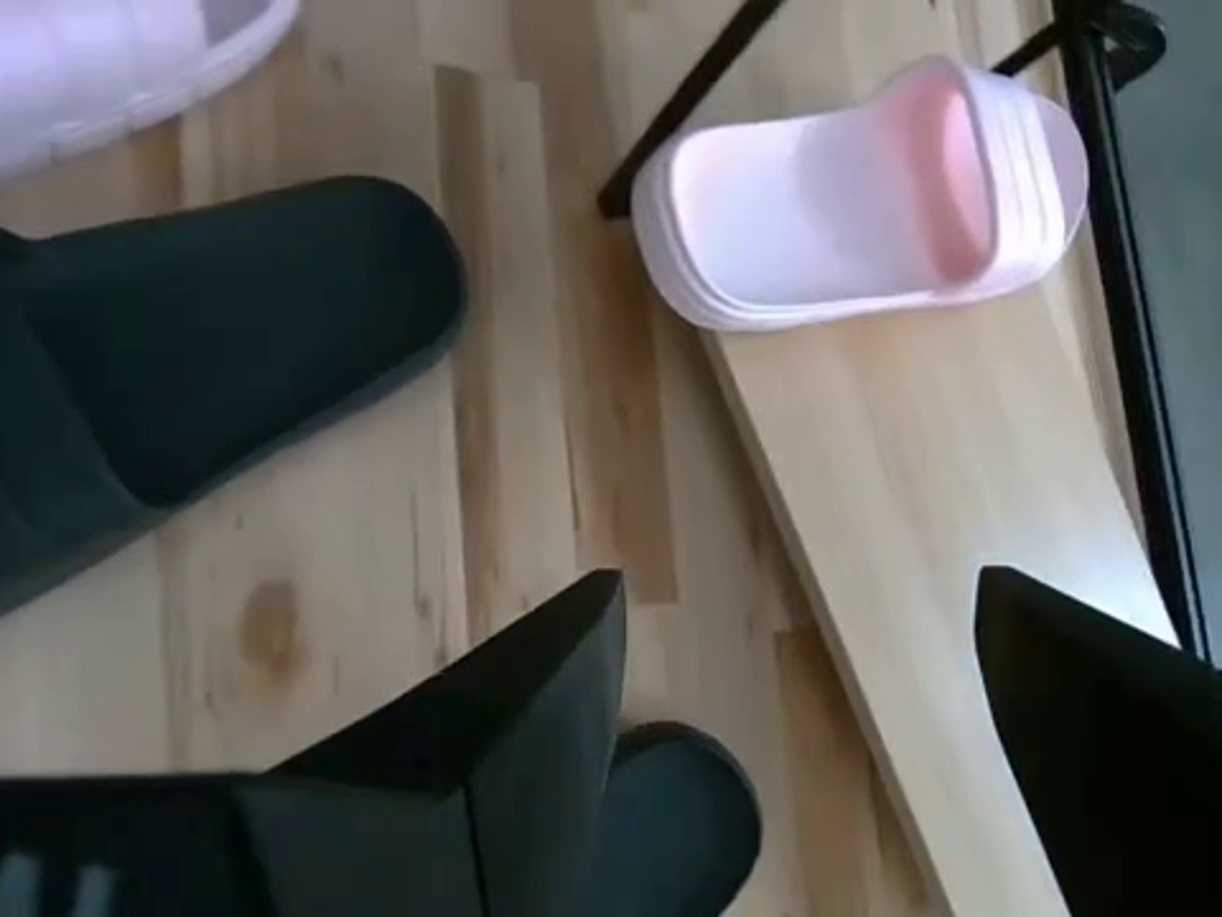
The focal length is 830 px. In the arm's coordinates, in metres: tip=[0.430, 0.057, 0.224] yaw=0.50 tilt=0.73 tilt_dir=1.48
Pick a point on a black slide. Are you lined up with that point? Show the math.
Black slide: at (133, 352)
Spot straight below the gripper: (486, 630)
Offset right in the picture ≈ -0.116 m
Offset up in the picture ≈ 0.078 m
Picture right, in the arm's axes = (cos(yaw), sin(yaw)) = (cos(0.50), sin(0.50)) = (0.878, 0.479)
Picture up, in the arm's axes = (-sin(yaw), cos(yaw)) = (-0.479, 0.878)
Move = offset right × picture right + offset up × picture up = -0.116 × (0.878, 0.479) + 0.078 × (-0.479, 0.878) = (-0.139, 0.013) m
Target = tip + move = (0.430, 0.057) + (-0.139, 0.013) = (0.291, 0.070) m
Length of the move = √((-0.139)² + 0.013²) = 0.140 m
Lined up (within 0.02 m)? 0.140 ≥ 0.02, so no
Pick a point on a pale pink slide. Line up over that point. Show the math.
Pale pink slide: at (36, 75)
Spot straight below the gripper: (486, 630)
Offset right in the picture ≈ -0.146 m
Offset up in the picture ≈ 0.150 m
Picture right, in the arm's axes = (cos(yaw), sin(yaw)) = (cos(0.50), sin(0.50)) = (0.878, 0.479)
Picture up, in the arm's axes = (-sin(yaw), cos(yaw)) = (-0.479, 0.878)
Move = offset right × picture right + offset up × picture up = -0.146 × (0.878, 0.479) + 0.150 × (-0.479, 0.878) = (-0.200, 0.062) m
Target = tip + move = (0.430, 0.057) + (-0.200, 0.062) = (0.230, 0.119) m
Length of the move = √((-0.200)² + 0.062²) = 0.209 m
Lined up already (within 0.02 m)? 0.209 ≥ 0.02, so no
